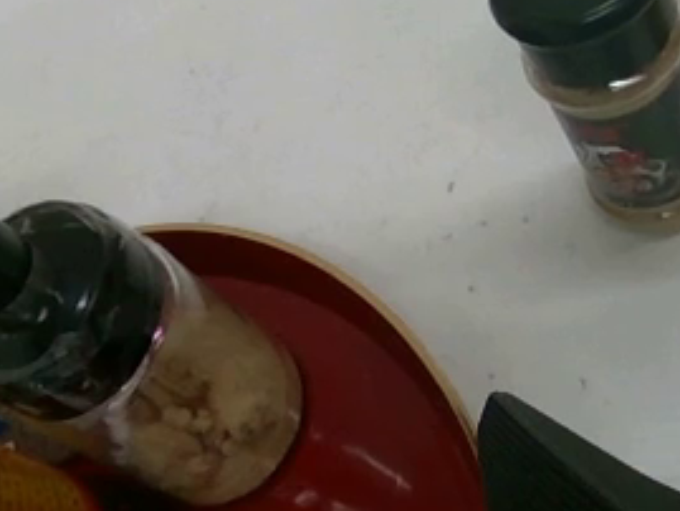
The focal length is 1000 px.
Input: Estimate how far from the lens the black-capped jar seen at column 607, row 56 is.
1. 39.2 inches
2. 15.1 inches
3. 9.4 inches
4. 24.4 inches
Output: 3
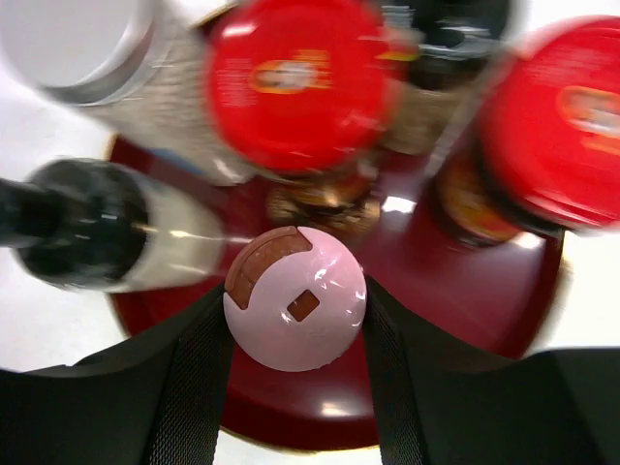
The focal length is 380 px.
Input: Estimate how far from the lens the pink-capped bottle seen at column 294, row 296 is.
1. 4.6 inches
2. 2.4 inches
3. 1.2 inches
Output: 1
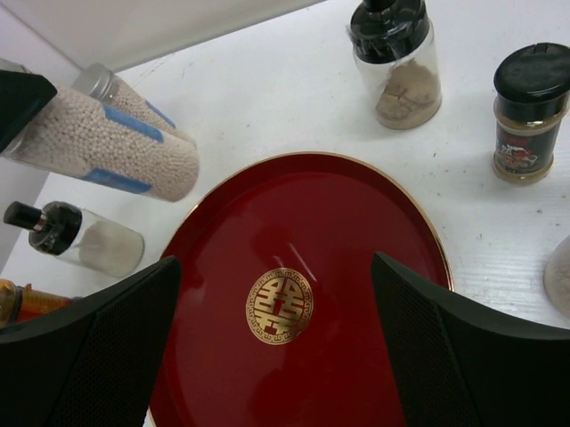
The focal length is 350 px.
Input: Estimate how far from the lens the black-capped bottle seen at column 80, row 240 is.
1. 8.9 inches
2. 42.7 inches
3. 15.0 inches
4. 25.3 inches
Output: 3
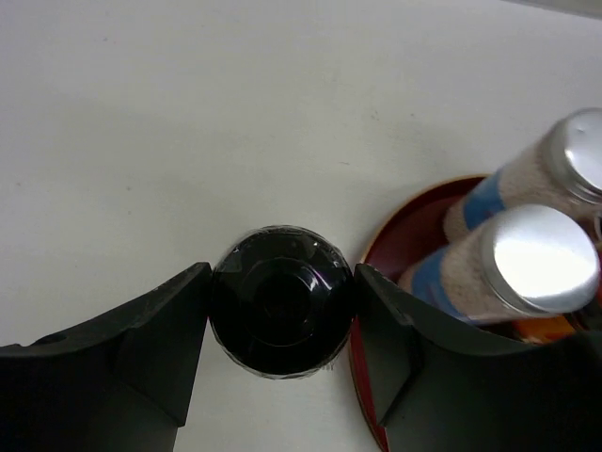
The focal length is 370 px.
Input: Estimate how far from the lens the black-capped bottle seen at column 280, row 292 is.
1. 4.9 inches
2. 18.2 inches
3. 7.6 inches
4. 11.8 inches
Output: 1
